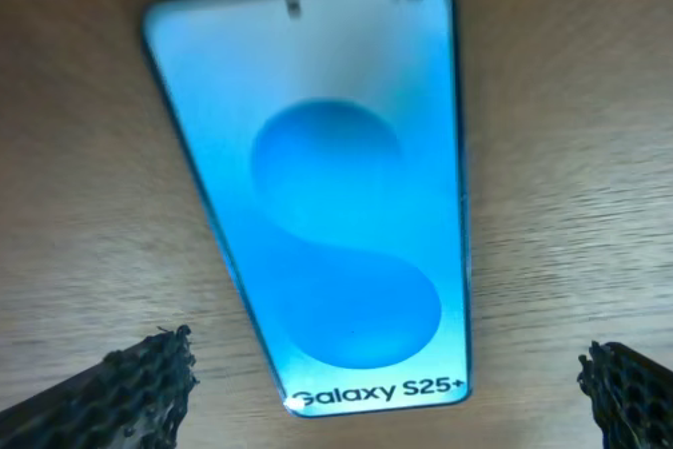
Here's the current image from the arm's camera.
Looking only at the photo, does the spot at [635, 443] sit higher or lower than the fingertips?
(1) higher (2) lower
(2)
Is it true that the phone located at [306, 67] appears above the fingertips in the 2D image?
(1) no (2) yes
(2)
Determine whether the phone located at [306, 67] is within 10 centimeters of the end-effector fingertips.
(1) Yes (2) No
(1)
